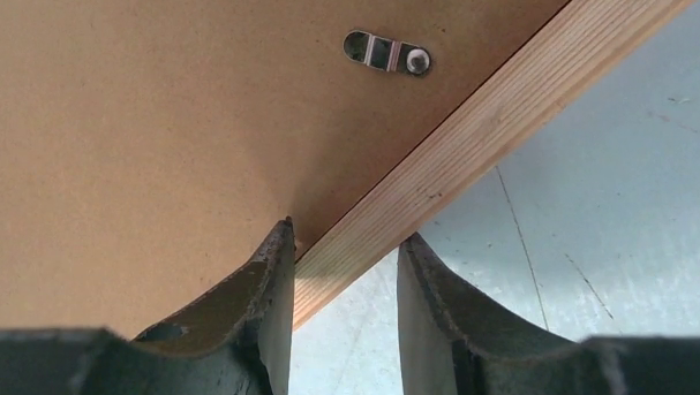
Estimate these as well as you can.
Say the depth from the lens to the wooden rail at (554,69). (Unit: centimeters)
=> 11.2 centimeters
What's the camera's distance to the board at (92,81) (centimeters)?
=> 17.3 centimeters
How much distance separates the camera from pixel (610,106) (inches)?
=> 4.6 inches
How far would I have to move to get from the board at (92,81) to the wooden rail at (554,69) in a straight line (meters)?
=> 0.150 meters
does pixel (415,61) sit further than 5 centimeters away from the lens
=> Yes
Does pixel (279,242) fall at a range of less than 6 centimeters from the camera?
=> No
